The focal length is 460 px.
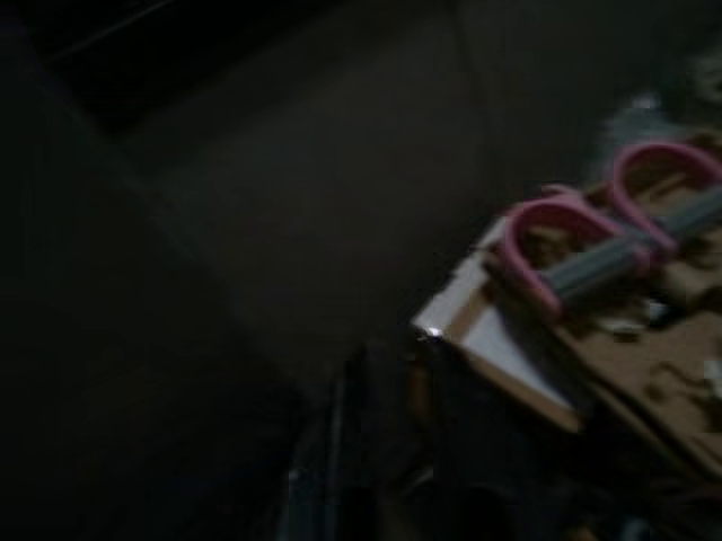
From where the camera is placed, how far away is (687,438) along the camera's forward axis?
0.737ft

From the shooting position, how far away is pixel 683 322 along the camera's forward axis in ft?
0.81

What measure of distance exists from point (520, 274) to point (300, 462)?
0.22m

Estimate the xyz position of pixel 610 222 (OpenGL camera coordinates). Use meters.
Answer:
(0.142, 0.024, -0.258)

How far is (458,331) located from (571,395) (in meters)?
0.08

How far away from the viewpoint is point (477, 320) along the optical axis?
32.5 centimetres

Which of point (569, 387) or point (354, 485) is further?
point (569, 387)

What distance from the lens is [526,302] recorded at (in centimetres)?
27.7

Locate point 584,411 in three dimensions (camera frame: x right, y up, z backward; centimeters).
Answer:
(13.0, -8.4, -26.2)

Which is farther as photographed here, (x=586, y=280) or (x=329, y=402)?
(x=586, y=280)

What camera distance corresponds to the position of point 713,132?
0.27m

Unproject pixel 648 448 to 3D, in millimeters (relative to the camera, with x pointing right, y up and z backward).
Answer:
(151, -96, -238)

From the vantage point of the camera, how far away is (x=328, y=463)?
0.242 feet

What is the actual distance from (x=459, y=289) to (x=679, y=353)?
14.2 centimetres

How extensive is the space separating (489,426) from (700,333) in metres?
0.23

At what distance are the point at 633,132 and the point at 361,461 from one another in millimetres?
335

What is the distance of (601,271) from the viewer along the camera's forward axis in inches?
9.81

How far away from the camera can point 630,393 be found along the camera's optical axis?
23.7 centimetres

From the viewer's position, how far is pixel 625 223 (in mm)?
256

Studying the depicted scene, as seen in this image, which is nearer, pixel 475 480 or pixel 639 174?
pixel 475 480

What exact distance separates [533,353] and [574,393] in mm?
35
